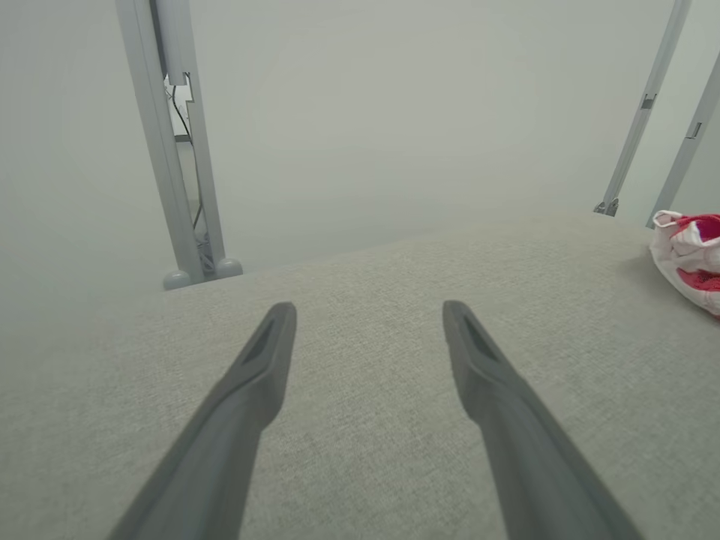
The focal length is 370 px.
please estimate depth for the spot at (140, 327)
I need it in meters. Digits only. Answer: 0.241
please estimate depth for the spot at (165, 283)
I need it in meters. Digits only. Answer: 0.548
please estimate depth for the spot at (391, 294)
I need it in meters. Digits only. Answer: 0.277
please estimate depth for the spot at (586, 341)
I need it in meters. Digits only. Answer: 0.228
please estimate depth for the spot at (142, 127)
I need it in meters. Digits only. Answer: 0.454
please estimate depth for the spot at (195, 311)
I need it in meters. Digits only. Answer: 0.259
